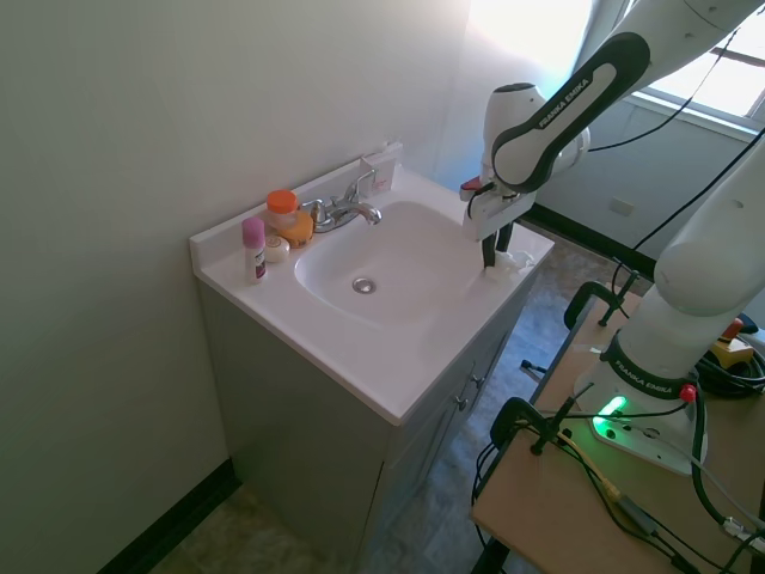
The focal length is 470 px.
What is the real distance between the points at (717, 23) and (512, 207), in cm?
41.6
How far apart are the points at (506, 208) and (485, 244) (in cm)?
8.1
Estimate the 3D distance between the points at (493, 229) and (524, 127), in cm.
23.8
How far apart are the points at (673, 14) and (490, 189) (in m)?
0.362
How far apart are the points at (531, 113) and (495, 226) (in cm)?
21.0
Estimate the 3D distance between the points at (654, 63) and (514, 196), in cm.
32.8
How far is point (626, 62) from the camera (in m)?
0.567
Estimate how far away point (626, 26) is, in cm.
57.0
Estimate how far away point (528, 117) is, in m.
0.767
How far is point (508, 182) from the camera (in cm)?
72.0
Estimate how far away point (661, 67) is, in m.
0.572
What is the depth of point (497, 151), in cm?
71.2
